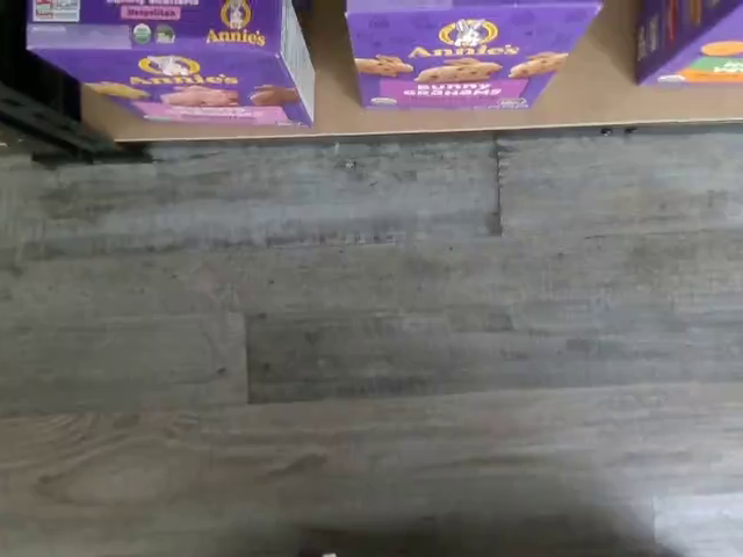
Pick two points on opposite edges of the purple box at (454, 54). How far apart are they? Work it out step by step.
True size ≈ 13.5 cm
Edges: (354, 54), (568, 54)
Apparent size = 568 - 354 = 214 px
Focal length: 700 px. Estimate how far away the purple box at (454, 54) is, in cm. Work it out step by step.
Distance = focal length × true size / apparent size = 700 × 13.5 / 214 = 44.2 cm
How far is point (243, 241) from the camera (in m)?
0.649
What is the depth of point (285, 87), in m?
0.448
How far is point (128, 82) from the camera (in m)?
0.439
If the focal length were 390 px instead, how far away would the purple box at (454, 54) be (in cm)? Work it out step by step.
Distance = focal length × true size / apparent size = 390 × 13.5 / 214 = 24.6 cm
